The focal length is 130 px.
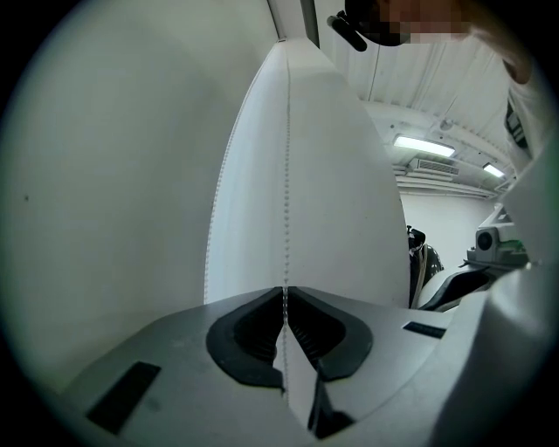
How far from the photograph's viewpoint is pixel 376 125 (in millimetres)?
1245
